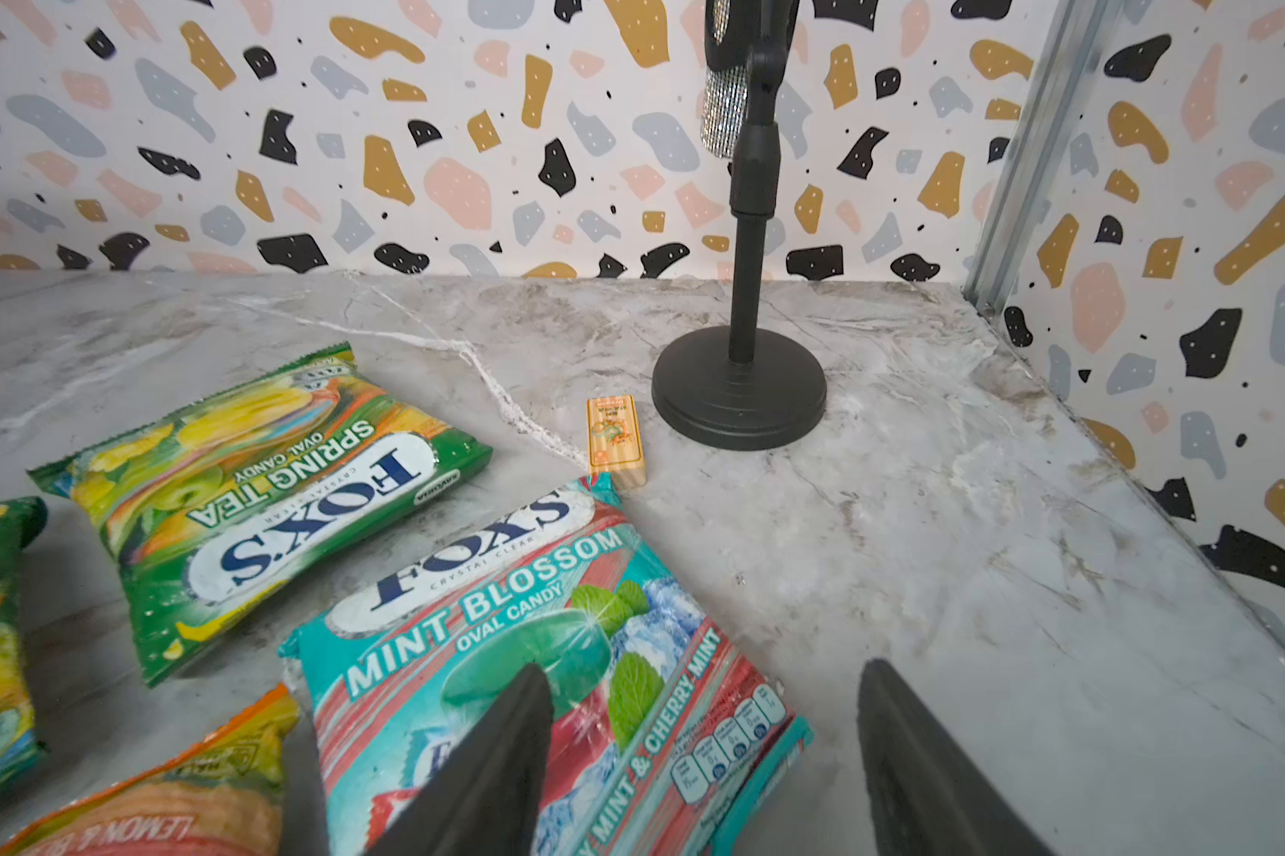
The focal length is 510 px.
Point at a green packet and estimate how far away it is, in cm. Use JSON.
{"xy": [223, 497], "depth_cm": 21.8}
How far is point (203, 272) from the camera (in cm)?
45.2
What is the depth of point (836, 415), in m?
0.322
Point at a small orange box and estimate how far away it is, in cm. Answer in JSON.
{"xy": [618, 455], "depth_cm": 27.0}
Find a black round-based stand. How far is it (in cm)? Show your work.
Location: (734, 405)
Edge pixels: (652, 383), (825, 394)
Span in the image = sqrt((825 - 652)^2 + (394 - 383)^2) = 173 px
Actual span: about 10.7 cm
Depth = focal length * actual span / span in the image = 510 * 10.7 / 173 = 31.5 cm
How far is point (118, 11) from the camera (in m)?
0.377
